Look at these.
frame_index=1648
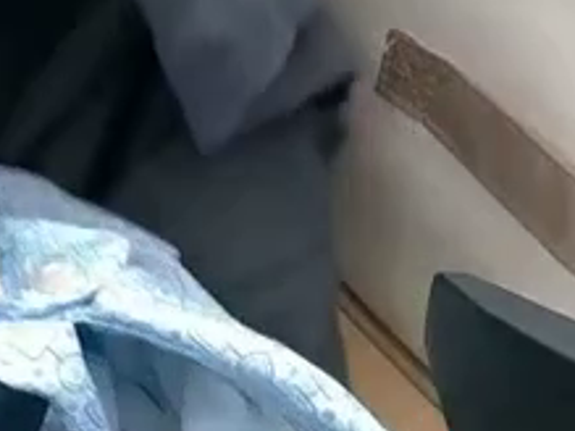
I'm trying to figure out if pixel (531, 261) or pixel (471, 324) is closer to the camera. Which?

pixel (471, 324)

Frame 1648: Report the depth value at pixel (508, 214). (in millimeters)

269

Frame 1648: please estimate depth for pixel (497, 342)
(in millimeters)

98

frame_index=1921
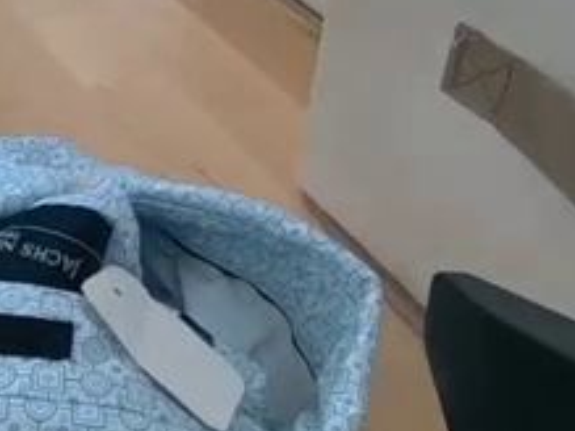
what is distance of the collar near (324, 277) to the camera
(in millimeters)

257

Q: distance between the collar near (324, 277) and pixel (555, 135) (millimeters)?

76

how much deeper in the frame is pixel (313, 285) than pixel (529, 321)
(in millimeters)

162

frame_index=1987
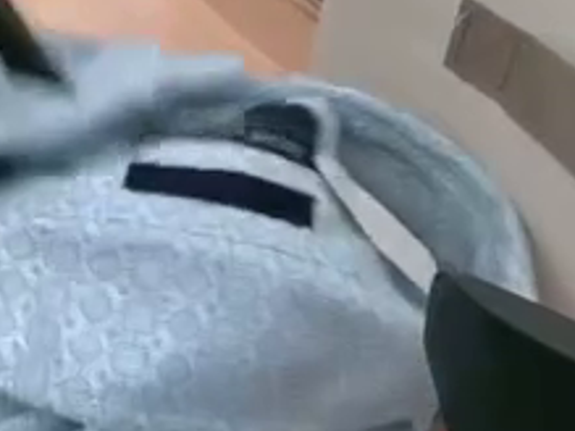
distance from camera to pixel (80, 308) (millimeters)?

207

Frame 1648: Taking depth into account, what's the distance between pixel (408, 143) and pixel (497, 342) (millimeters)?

205

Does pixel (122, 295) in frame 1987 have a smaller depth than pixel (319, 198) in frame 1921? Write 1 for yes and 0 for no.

1

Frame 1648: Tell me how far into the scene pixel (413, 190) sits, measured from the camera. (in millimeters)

303

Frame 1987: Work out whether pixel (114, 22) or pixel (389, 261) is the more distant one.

pixel (114, 22)

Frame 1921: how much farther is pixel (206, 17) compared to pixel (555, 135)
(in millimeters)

253

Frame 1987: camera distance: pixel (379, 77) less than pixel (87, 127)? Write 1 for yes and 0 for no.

0

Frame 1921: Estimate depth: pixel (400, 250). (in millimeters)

339

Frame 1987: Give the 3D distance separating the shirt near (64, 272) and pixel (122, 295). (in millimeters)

16

